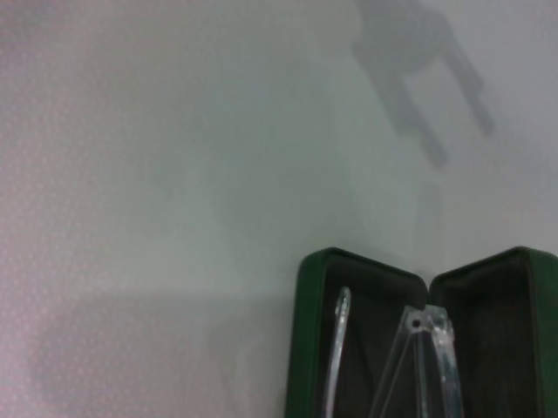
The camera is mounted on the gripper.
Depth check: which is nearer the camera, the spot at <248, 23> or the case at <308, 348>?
the case at <308, 348>
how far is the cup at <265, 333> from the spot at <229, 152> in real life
can't see any cup
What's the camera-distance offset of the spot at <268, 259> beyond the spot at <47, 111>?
0.037 m
